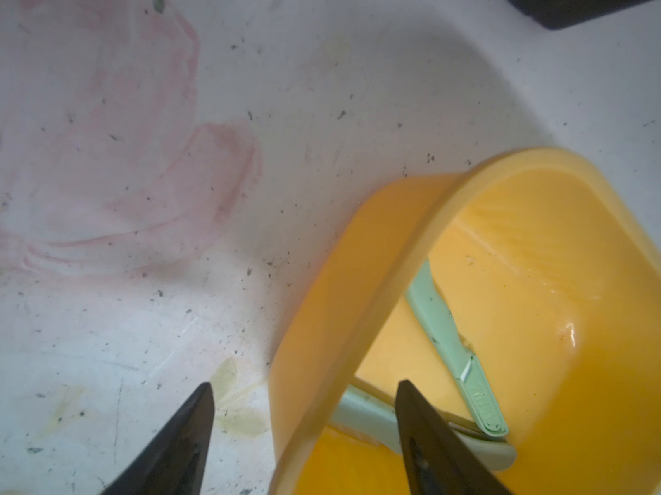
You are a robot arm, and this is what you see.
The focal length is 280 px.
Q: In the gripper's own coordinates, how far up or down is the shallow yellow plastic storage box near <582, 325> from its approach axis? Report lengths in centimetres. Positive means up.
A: -5.4
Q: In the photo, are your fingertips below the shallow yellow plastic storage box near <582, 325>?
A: yes
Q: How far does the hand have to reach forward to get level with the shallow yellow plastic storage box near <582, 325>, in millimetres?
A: 91
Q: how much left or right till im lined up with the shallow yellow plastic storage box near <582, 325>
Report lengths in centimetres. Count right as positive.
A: 20.0
